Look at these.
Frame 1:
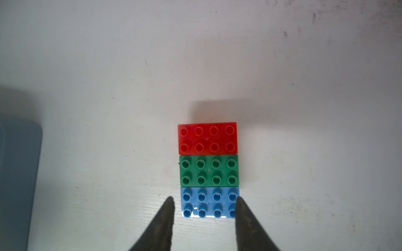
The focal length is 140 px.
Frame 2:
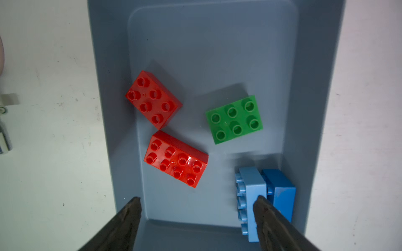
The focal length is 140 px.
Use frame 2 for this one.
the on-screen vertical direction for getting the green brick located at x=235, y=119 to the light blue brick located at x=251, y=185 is down
